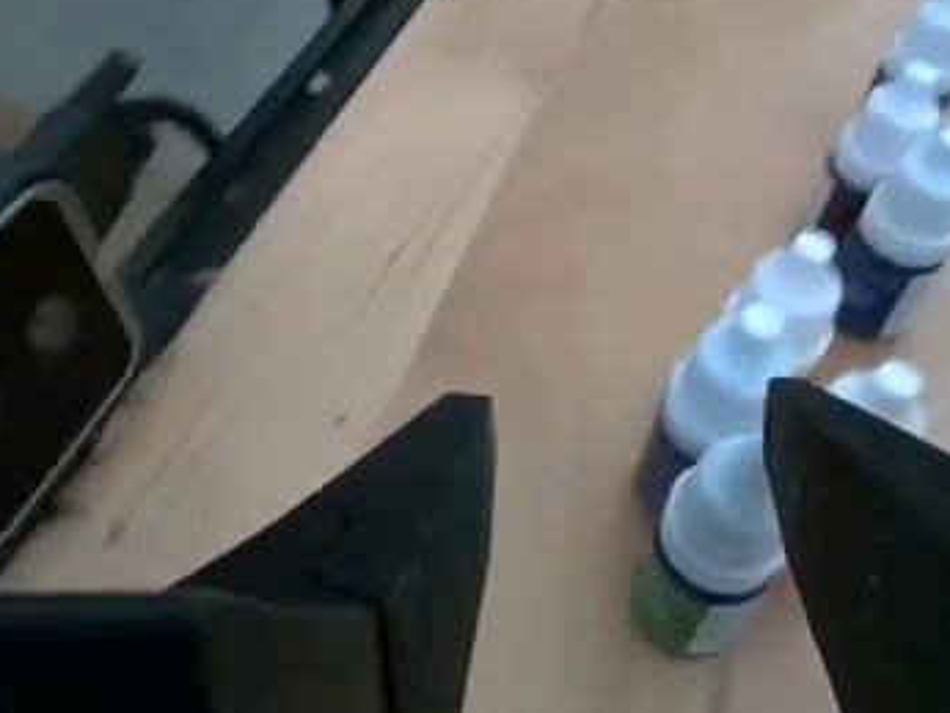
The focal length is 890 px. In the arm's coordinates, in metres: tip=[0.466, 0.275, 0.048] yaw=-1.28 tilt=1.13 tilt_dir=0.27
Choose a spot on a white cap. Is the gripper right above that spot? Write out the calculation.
White cap: pixel (717, 521)
Where the gripper would land: (592, 586)
Offset right in the picture ≈ 0.012 m
Offset up in the picture ≈ -0.008 m, ignoring height (the point only appears above the landing spot because of the viewpoint)
Picture right, in the arm's axes = (cos(yaw), sin(yaw)) = (cos(-1.28), sin(-1.28)) = (0.287, -0.958)
Picture up, in the arm's axes = (-sin(yaw), cos(yaw)) = (0.958, 0.287)
Move = offset right × picture right + offset up × picture up = 0.012 × (0.287, -0.958) + (-0.008) × (0.958, 0.287) = (-0.004, -0.014) m
New position = tip + move = (0.466, 0.275) + (-0.004, -0.014) = (0.462, 0.261) m
Distance to move = √((-0.004)² + (-0.014)²) = 0.015 m
Lined up (within 0.02 m)? 0.015 < 0.02, so yes
